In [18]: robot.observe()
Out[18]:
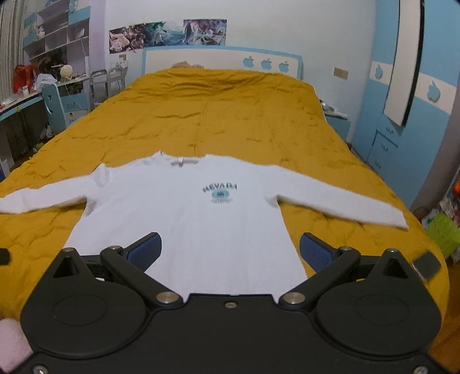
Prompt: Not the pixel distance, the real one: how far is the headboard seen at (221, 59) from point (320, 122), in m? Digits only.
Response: 1.06

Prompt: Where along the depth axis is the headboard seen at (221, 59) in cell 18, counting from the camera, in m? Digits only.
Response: 1.66

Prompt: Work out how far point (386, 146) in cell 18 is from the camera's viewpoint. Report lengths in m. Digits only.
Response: 1.52

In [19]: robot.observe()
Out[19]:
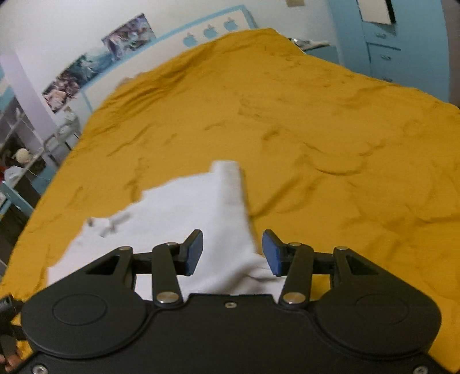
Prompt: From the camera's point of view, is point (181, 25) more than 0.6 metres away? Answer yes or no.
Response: Yes.

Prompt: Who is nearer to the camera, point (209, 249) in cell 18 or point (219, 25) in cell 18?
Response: point (209, 249) in cell 18

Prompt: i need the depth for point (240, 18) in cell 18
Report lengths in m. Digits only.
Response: 1.46

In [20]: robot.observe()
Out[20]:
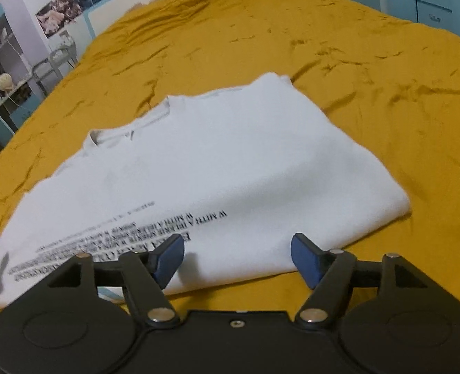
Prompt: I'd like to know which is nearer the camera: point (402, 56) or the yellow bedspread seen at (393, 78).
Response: yellow bedspread seen at (393, 78)

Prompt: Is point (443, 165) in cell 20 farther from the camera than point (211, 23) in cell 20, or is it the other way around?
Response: point (211, 23) in cell 20

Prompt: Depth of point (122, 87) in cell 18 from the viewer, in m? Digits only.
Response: 1.66

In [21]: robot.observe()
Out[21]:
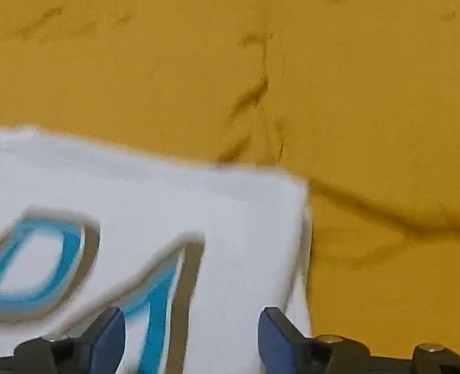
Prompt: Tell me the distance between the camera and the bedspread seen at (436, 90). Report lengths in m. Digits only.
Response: 0.34

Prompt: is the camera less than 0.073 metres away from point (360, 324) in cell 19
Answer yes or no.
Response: Yes.

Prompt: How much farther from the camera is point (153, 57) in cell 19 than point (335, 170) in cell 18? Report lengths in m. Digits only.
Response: 0.65

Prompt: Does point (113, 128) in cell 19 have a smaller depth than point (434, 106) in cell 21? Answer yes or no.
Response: No.

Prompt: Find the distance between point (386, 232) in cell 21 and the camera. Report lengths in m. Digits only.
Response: 0.23

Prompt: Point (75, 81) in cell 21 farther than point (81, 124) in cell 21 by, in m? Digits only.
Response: 0.06

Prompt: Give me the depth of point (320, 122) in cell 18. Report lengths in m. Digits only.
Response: 1.21

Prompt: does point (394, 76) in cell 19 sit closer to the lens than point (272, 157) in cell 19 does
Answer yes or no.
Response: No.

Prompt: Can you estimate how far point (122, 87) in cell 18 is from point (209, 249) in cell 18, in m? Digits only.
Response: 1.91

